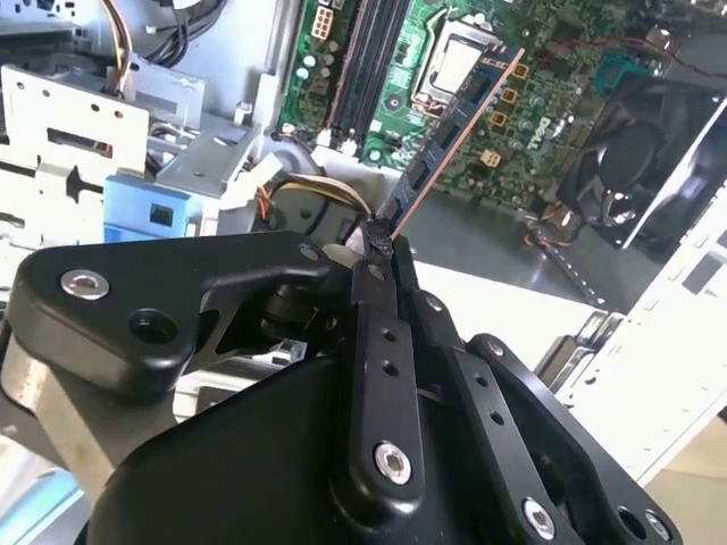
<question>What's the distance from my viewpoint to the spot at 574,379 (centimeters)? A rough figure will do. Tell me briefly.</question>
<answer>In camera coordinates, the spot at 574,379 has a depth of 29 cm.</answer>
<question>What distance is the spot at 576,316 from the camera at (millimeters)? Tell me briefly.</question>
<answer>Relative to the camera, the spot at 576,316 sits at a depth of 283 mm.</answer>
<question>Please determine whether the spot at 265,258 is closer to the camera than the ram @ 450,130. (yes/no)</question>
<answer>yes</answer>
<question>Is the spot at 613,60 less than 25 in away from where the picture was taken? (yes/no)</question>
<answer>yes</answer>
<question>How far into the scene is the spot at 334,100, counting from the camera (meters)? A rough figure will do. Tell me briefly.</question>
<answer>In camera coordinates, the spot at 334,100 has a depth of 0.33 m.</answer>
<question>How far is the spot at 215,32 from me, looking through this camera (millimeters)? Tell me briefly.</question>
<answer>Along the camera's viewing axis, the spot at 215,32 is 331 mm out.</answer>
